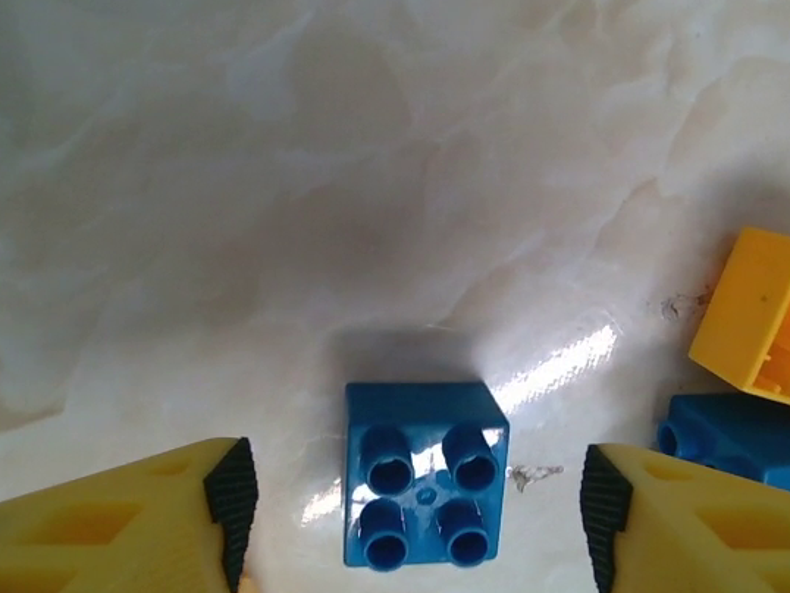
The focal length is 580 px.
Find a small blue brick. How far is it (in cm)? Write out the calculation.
Pixel: (426, 444)
Endpoints: (426, 383), (426, 562)
Apparent span = 562 − 383 = 179 px
True span ≈ 3.5 cm
Depth = focal length × true span / apparent span = 580 × 3.5 / 179 = 11.3 cm
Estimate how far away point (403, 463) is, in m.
0.109
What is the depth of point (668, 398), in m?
0.138
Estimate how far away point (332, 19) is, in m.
0.110
